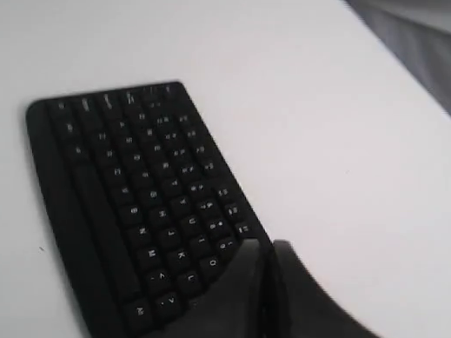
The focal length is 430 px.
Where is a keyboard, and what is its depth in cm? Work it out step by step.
Pixel: (151, 215)
Edge pixels: (56, 240), (218, 149)
Size in pixels = sqrt((218 - 56)^2 + (240 - 149)^2) = 186 px
True size ≈ 15.0 cm
Distance from the camera = focal length * true size / size in pixels = 430 * 15.0 / 186 = 34.7 cm
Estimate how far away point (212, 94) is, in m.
0.457
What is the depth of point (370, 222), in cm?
42.5
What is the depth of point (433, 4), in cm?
99.2
